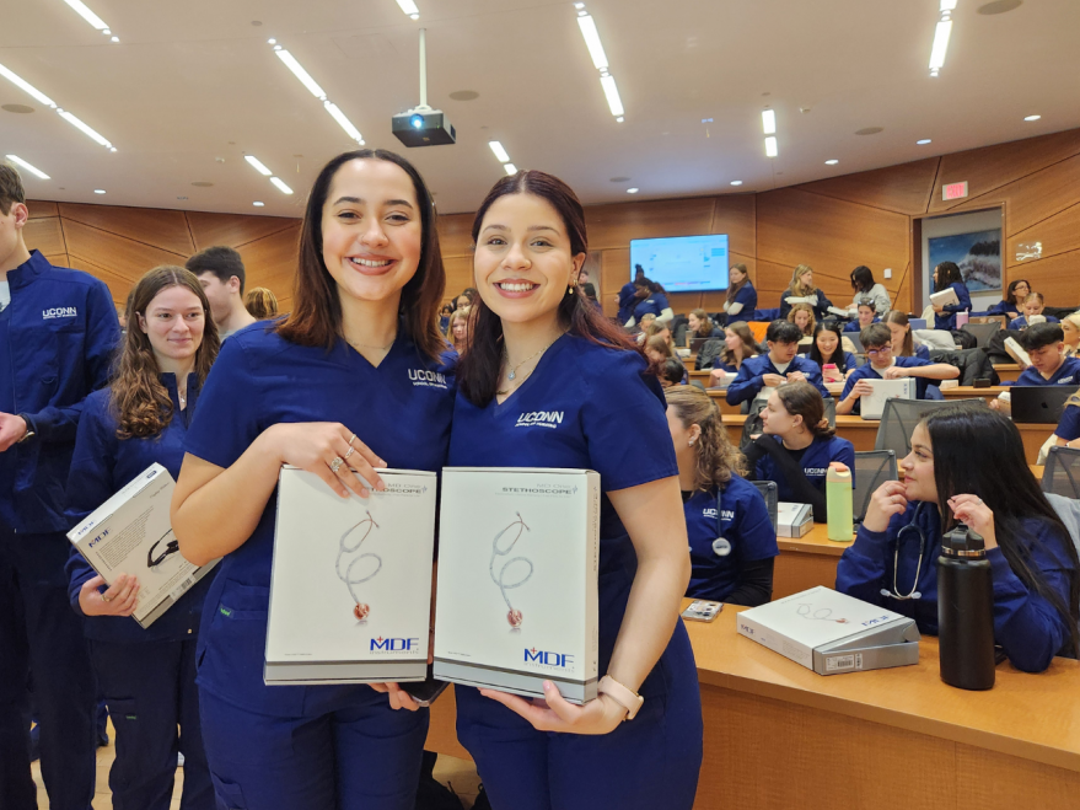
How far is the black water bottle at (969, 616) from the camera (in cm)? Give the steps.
Opposite edges: (962, 521), (968, 689)
Real size ≈ 31.5 cm
Size in pixels = √((968 − 962)² + (689 − 521)²) = 168 px
Focal length ≈ 740 px
Depth = focal length × real size / size in pixels = 740 × 31.5 / 168 = 138.8 cm
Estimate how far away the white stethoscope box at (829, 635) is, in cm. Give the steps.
Opposite edges: (758, 607), (917, 663)
Real size ≈ 35.2 cm
Size in pixels = √((917 − 758)² + (663 − 607)²) = 169 px
Depth = focal length × real size / size in pixels = 740 × 35.2 / 169 = 154.1 cm
